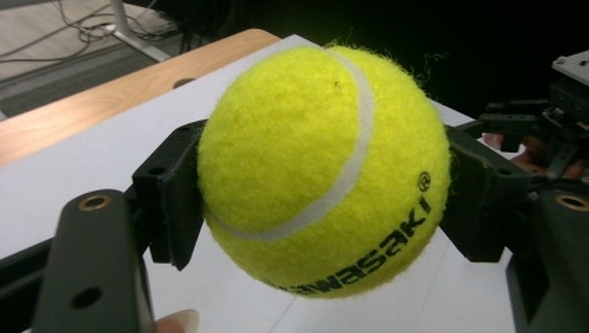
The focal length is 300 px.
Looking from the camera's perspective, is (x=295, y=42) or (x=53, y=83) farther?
(x=53, y=83)

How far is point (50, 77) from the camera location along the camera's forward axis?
1462mm

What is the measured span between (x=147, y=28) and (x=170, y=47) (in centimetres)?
27.3

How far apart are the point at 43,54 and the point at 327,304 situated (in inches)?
79.57

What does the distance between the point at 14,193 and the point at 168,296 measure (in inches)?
7.06

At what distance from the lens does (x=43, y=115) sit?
37.6 cm

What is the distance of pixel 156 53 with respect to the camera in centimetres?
170.2

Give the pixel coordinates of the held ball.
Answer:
(322,169)

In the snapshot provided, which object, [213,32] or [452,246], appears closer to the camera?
[452,246]

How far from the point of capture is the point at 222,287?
0.245 meters

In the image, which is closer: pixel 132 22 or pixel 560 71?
pixel 560 71

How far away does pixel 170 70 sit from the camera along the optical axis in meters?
0.488

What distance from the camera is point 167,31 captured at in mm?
1940

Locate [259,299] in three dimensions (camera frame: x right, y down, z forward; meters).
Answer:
(-0.027, 0.108, 0.244)

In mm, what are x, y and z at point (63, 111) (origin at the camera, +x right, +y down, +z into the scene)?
(-298, -71, 387)

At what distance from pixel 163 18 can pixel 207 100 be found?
2.038 metres

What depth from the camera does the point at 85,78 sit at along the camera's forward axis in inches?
59.02

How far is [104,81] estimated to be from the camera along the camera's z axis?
1.504m
